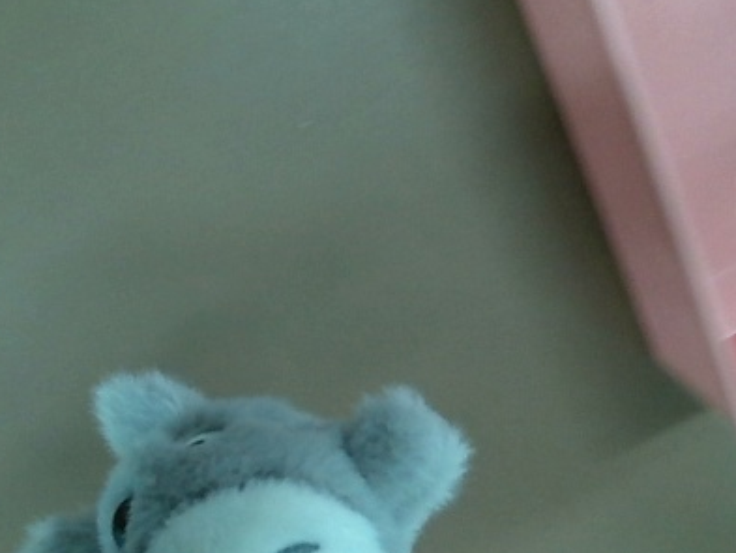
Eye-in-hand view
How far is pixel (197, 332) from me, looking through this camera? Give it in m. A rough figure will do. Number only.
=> 0.39
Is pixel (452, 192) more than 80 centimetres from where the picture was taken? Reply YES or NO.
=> NO
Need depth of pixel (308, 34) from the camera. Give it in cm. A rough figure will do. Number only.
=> 37
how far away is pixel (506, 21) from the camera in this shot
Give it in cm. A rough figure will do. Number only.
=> 38
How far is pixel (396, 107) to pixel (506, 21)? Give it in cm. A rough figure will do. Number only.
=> 7
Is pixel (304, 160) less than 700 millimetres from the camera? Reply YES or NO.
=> YES
